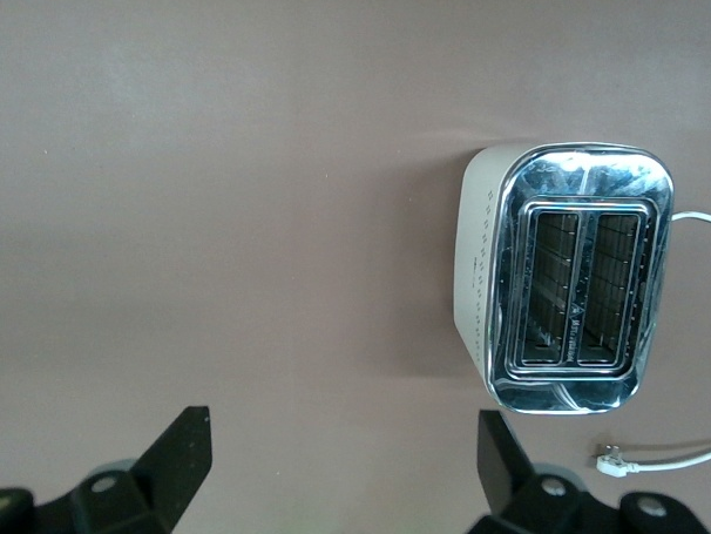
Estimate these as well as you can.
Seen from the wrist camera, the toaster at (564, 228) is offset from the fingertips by 0.175 metres to the right.
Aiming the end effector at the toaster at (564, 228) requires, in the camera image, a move up.
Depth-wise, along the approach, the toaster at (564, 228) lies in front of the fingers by 0.235 metres.
